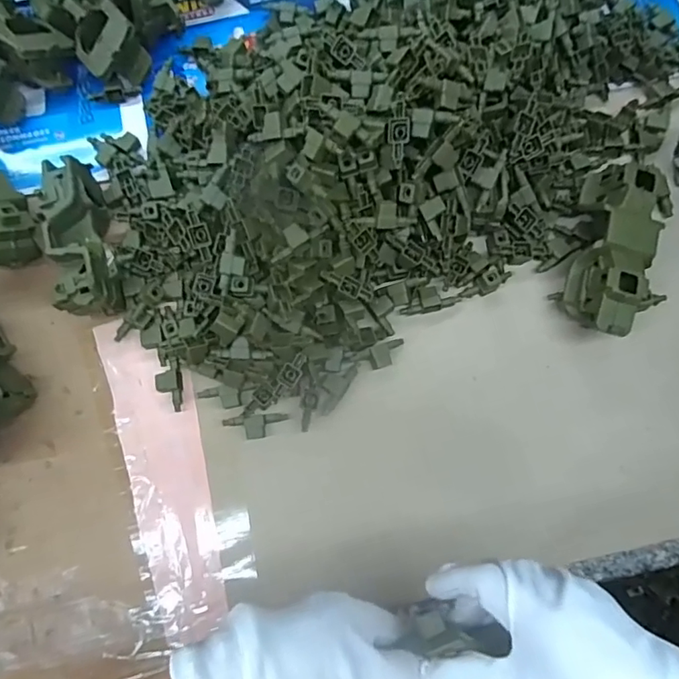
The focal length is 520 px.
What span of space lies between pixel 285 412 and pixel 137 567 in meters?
0.218

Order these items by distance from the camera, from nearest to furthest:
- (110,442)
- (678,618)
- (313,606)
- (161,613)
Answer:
(313,606)
(161,613)
(110,442)
(678,618)

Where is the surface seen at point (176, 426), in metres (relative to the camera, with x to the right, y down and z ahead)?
(-0.178, 0.096, 0.557)

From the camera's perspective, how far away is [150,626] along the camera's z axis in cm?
50.2

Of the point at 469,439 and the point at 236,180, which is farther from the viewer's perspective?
the point at 469,439

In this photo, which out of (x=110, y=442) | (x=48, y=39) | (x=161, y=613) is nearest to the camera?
(x=161, y=613)

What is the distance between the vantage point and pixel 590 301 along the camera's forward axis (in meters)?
0.565

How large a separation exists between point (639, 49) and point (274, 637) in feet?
2.401

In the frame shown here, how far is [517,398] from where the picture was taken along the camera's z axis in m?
0.583

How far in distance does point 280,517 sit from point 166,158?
1.376ft

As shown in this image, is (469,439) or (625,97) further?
(625,97)

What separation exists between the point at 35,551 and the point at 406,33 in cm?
65.9

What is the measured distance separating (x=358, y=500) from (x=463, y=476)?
0.119 metres

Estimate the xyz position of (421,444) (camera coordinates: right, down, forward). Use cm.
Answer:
(9.1, 11.8, 57.4)

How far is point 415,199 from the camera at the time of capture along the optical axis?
0.533 m

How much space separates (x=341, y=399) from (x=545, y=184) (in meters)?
0.329

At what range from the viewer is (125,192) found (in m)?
0.602

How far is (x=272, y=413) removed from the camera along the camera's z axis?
0.553 metres

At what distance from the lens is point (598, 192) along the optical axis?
57.8 centimetres

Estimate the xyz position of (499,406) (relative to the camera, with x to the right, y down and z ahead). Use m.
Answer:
(0.179, 0.076, 0.583)

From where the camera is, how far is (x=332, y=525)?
0.539m

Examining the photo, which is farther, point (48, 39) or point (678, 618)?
point (678, 618)

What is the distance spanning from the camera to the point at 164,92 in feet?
2.068
